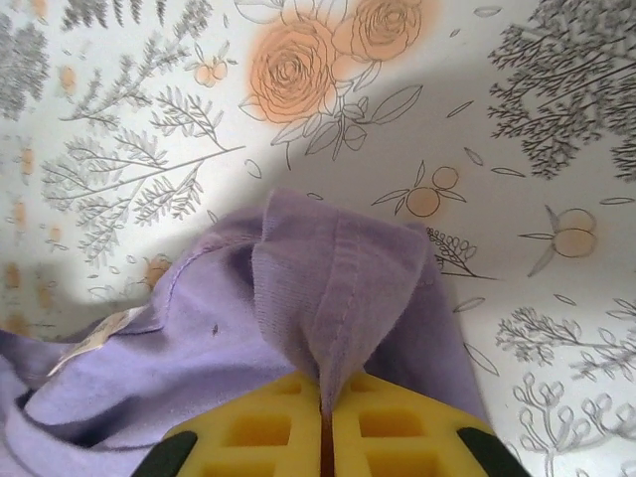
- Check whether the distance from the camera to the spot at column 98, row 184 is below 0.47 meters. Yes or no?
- yes
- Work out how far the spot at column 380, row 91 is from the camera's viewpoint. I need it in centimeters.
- It's about 14.3 centimeters away.
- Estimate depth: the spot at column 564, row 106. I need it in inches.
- I'd say 4.6 inches.
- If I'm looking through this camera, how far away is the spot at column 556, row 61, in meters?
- It's 0.118 meters away.
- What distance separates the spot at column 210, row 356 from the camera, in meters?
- I'd estimate 0.137 meters.
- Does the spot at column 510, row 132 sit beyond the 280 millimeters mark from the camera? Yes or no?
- no
